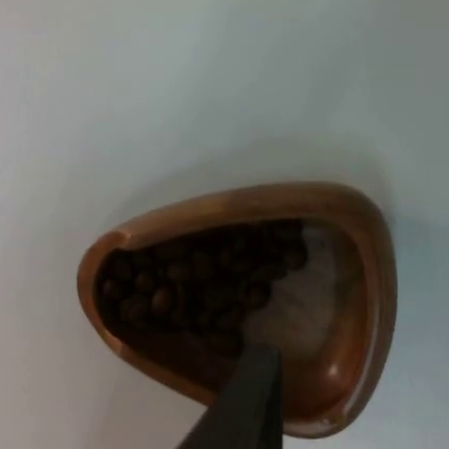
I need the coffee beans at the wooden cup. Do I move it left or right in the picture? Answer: right
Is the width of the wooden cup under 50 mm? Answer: nope
